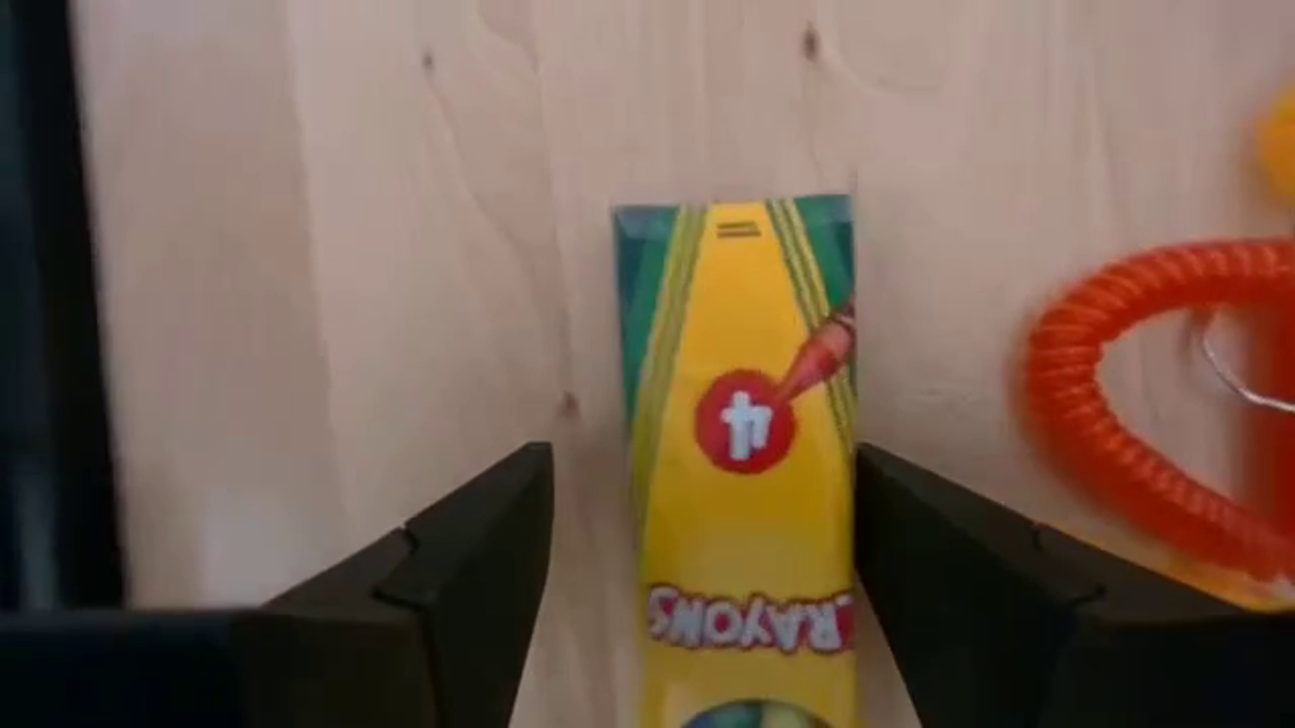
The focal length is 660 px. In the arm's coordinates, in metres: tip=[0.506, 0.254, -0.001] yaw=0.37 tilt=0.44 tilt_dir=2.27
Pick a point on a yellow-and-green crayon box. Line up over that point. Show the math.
Yellow-and-green crayon box: pixel (739, 447)
Spot straight below the gripper: (707, 475)
Error right in the image ≈ 0.005 m
Error up in the image ≈ 0.007 m
Image right, in the arm's axes = (cos(yaw), sin(yaw)) = (cos(0.37), sin(0.37)) = (0.932, 0.362)
Image up, in the arm's axes = (-sin(yaw), cos(yaw)) = (-0.362, 0.932)
Move = error right × image right + error up × image up = 0.005 × (0.932, 0.362) + 0.007 × (-0.362, 0.932) = (0.002, 0.008) m
New position = tip + move = (0.506, 0.254) + (0.002, 0.008) = (0.508, 0.262) m
Length of the move = √(0.002² + 0.008²) = 0.008 m
Lined up before moving (within 0.02 m)? 0.008 < 0.02, so yes
